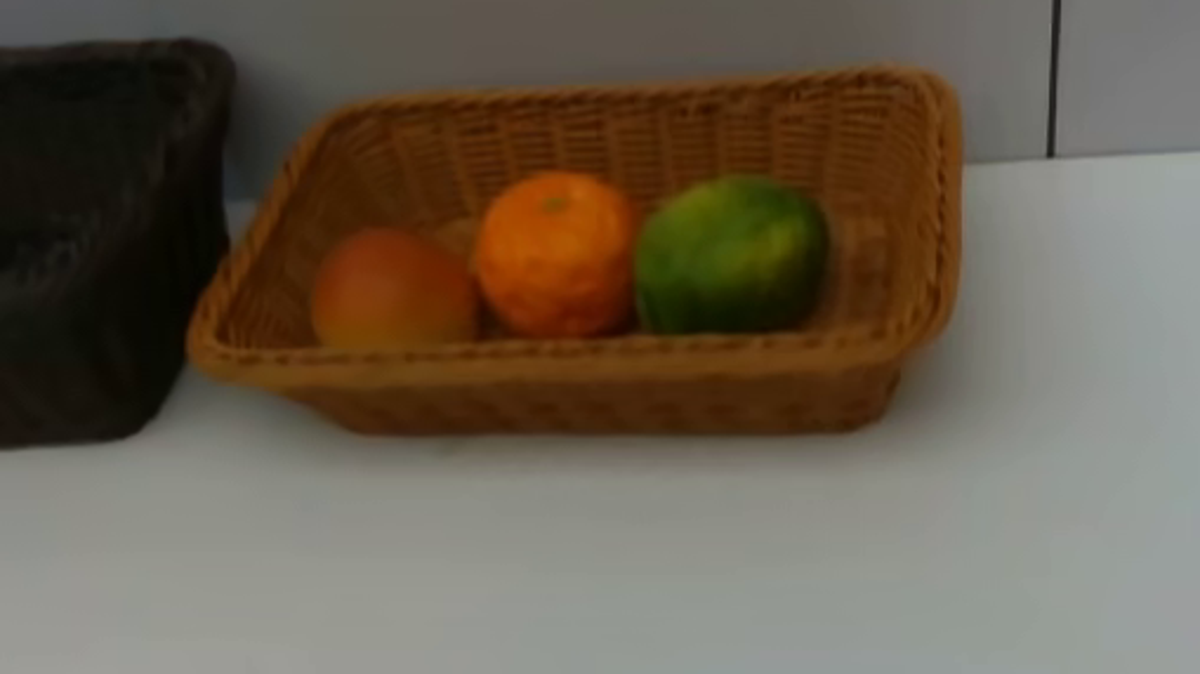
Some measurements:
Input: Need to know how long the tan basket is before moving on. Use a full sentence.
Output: The actual length of the tan basket is close to 28.7 centimetres.
